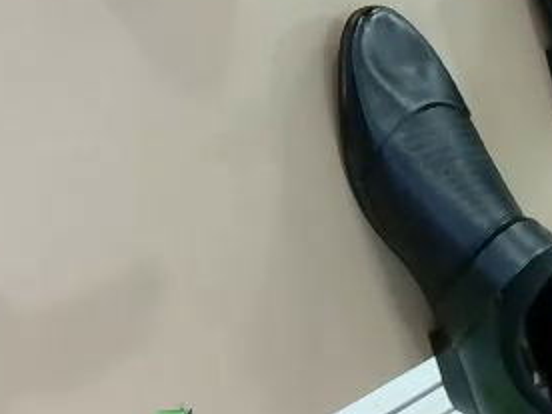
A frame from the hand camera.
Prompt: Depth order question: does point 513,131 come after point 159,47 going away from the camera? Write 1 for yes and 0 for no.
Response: 1

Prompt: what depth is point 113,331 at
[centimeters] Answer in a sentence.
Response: I'd say 35 centimetres.

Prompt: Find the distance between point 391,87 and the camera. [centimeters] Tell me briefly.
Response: 38 centimetres, roughly.

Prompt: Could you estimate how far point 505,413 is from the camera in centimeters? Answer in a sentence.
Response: The depth is 39 centimetres.

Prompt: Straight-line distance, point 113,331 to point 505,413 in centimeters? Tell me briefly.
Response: Estimated: 22 centimetres.

